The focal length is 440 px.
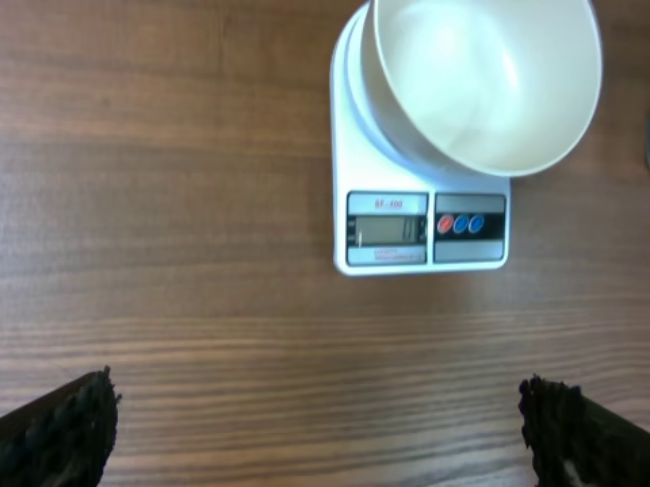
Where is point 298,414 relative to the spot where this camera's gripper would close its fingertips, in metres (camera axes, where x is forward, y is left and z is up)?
(0.229, 0.020, -0.093)

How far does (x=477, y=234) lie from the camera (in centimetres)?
35.4

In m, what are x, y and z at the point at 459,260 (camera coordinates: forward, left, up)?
(0.351, -0.108, -0.014)

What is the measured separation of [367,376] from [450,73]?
0.790 feet

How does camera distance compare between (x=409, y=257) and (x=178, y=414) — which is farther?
(x=409, y=257)

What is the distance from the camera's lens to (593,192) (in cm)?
41.9

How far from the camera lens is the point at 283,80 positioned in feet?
1.084

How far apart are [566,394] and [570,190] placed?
382 mm

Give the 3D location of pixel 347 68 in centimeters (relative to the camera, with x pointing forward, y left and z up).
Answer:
(30.9, -1.6, 12.4)

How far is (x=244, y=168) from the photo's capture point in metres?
0.319

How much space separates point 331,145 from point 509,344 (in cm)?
23.2

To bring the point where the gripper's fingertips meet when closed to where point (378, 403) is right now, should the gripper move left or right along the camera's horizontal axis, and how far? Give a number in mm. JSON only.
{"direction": "right", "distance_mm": 42}

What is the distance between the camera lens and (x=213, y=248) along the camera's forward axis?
31.0cm

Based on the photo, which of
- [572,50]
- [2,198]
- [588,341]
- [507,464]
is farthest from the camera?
[588,341]

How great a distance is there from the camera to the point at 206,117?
31.2 cm

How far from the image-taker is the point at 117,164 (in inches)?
11.54

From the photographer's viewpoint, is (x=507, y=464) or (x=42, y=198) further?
(x=507, y=464)

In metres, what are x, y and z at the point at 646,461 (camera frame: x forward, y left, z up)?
(0.064, -0.048, -0.032)

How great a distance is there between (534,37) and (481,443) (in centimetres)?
32.6

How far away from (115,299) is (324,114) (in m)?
0.200

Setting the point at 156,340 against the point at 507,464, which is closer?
the point at 156,340

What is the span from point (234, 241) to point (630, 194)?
39.2 cm

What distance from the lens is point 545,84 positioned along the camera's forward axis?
31.8cm

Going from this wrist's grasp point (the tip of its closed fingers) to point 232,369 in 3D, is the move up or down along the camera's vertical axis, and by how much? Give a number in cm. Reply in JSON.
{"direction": "down", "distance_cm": 5.5}

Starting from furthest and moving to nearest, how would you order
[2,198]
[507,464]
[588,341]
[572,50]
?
1. [588,341]
2. [507,464]
3. [572,50]
4. [2,198]

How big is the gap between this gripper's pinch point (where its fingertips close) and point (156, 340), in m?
0.233

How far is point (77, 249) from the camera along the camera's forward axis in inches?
11.18
